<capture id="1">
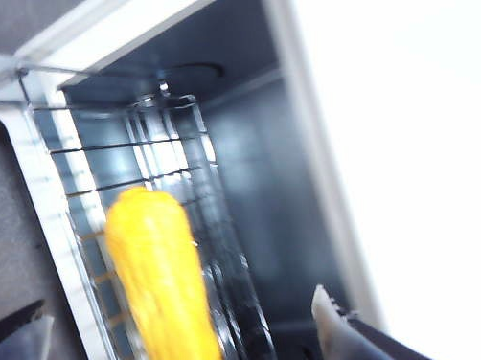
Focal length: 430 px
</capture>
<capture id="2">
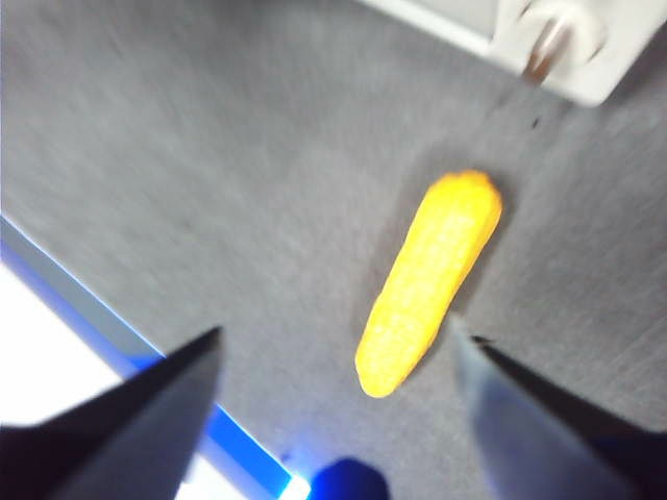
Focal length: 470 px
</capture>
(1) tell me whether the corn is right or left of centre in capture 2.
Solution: right
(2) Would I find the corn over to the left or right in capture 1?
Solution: left
